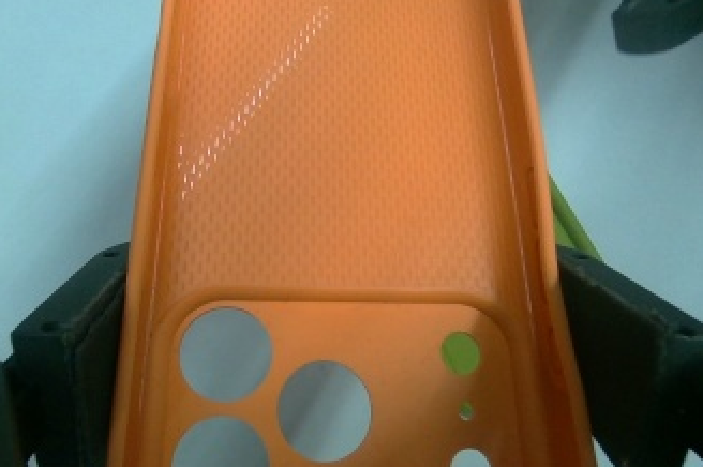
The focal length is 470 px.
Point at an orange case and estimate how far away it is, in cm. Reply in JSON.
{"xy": [343, 213], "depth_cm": 9.5}
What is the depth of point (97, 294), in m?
0.07
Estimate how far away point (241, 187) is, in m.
0.10
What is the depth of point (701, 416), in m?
0.07
